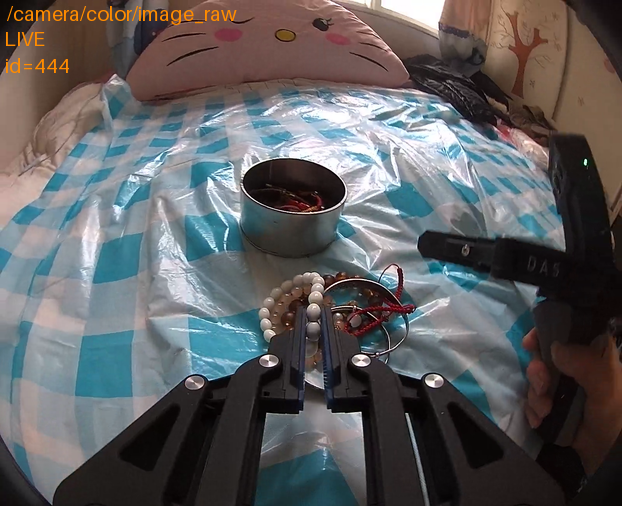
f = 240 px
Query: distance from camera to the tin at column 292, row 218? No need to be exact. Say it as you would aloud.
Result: Eighteen centimetres.
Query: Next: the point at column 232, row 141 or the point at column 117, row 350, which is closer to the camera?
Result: The point at column 117, row 350.
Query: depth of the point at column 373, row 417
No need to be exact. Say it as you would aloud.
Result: Five centimetres.
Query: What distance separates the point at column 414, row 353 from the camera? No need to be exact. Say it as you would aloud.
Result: Fourteen centimetres.
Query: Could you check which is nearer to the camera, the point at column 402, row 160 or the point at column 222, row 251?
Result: The point at column 222, row 251.
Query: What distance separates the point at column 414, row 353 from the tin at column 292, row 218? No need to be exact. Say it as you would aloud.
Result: Thirteen centimetres.
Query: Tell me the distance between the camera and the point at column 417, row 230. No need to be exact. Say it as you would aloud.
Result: Twenty-four centimetres.
